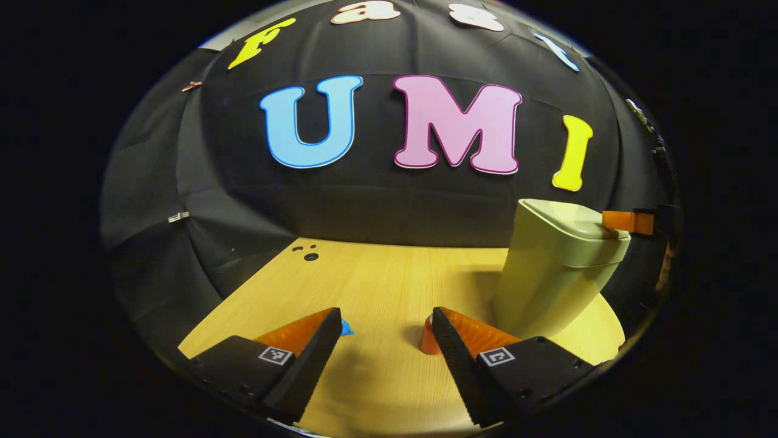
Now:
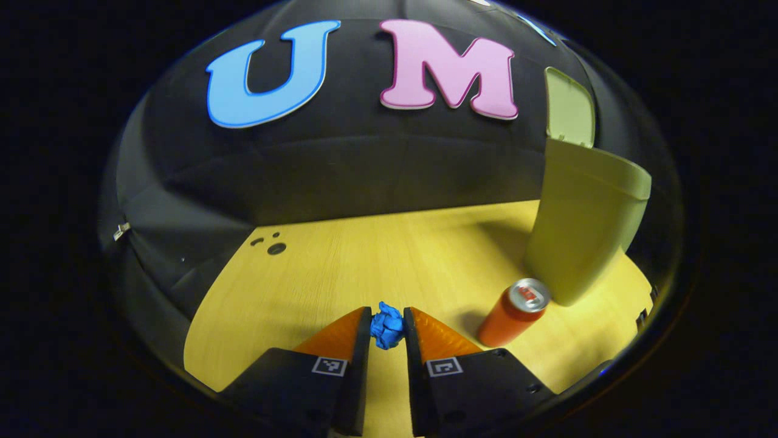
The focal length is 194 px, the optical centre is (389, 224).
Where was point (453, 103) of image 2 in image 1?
[454, 163]
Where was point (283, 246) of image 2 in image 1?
[316, 255]
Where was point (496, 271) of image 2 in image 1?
[464, 306]
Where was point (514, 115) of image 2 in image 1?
[513, 170]
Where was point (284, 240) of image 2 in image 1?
[318, 251]
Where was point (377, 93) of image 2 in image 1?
[391, 153]
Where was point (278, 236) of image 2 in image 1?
[314, 247]
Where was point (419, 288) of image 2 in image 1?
[398, 307]
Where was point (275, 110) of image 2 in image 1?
[319, 160]
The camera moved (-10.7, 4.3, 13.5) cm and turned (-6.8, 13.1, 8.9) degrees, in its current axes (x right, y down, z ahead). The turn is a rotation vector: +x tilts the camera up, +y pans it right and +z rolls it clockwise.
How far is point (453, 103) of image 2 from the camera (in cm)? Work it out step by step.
Same point in image 1: (454, 163)
Lens distortion: too large to triangulate
Depth ≈ 33.9 cm
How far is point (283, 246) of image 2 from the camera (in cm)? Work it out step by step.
Same point in image 1: (316, 255)
Lens distortion: too large to triangulate
Depth ≈ 44.1 cm
